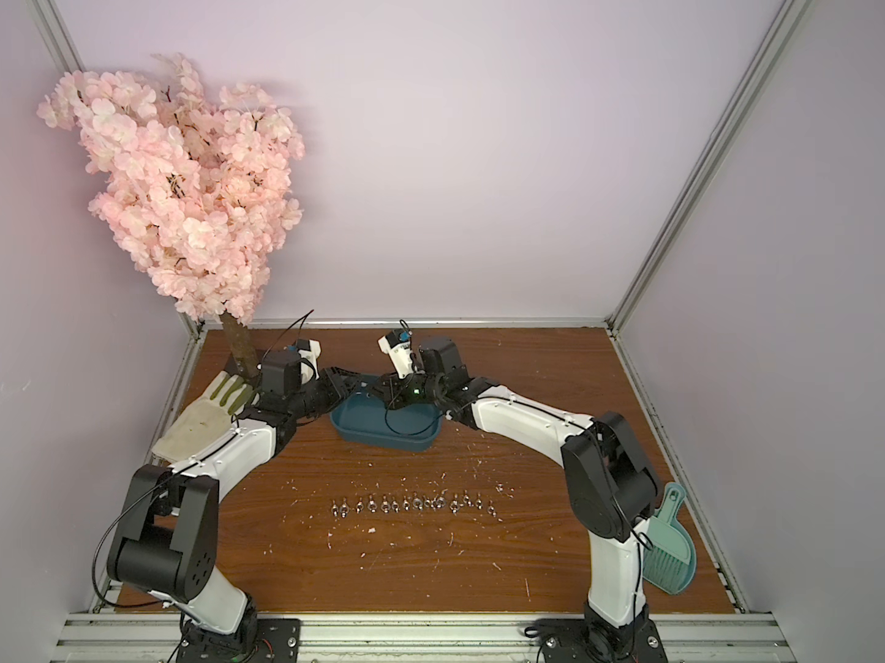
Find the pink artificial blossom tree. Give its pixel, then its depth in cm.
(201, 196), 73.0 cm
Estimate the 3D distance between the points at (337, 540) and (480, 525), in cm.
28.4
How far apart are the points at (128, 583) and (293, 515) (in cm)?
45.1
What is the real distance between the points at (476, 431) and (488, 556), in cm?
30.3
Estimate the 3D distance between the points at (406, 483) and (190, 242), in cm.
61.8
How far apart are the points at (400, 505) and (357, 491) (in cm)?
9.3
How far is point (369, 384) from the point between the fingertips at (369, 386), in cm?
1.1
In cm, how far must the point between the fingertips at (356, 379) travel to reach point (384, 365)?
8.1
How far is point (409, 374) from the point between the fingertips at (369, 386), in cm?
11.0
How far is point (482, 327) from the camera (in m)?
1.24
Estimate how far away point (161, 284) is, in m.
0.71
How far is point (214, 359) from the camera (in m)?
1.16
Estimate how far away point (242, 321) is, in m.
0.90
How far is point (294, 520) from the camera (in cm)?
89.2
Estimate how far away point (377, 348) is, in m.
0.85
